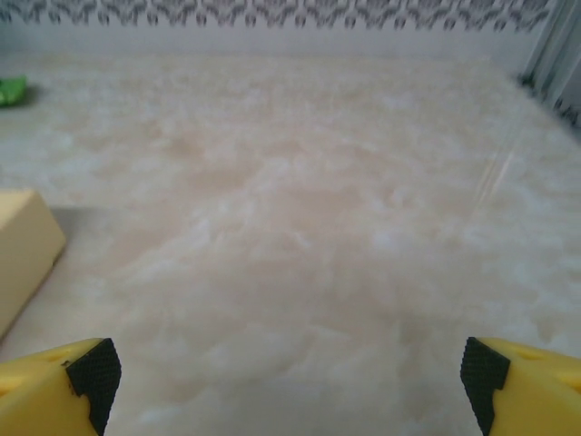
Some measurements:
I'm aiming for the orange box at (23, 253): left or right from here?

Left.

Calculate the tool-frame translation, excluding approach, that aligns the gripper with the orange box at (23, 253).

Left: 136 mm, down: 20 mm.

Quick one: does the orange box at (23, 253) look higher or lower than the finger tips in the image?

Higher.

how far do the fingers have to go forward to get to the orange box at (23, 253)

86 mm.

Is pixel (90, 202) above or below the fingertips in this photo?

Above.

